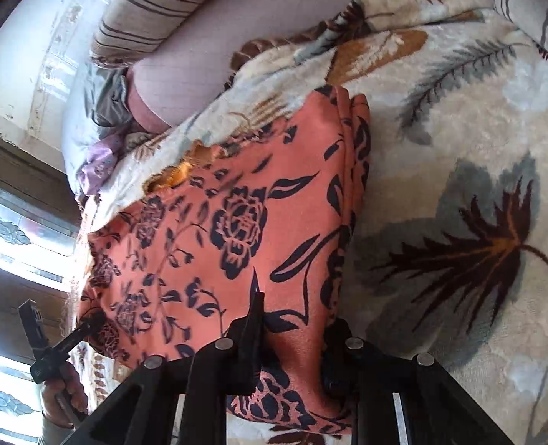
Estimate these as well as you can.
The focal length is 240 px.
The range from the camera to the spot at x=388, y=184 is 153 millimetres.
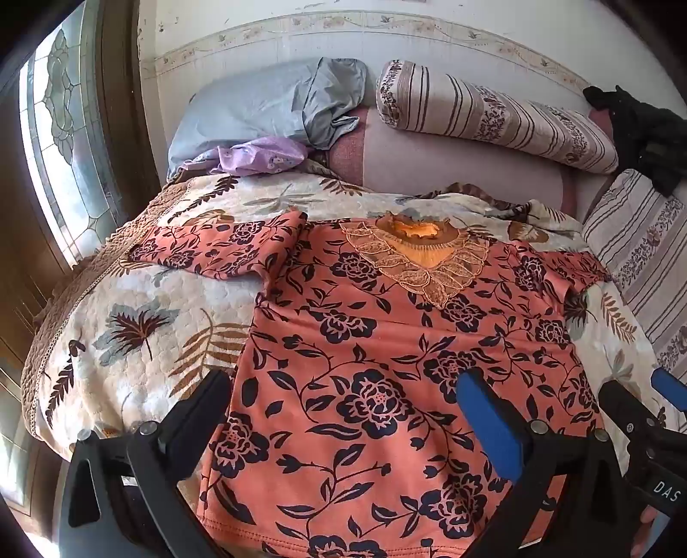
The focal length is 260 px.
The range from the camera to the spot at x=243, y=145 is 561 millimetres.
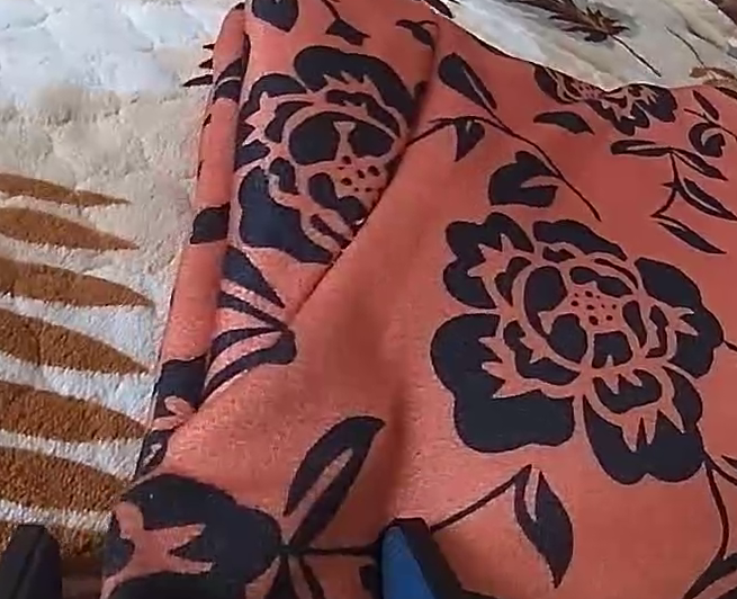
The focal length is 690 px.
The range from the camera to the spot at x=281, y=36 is 163 millimetres.
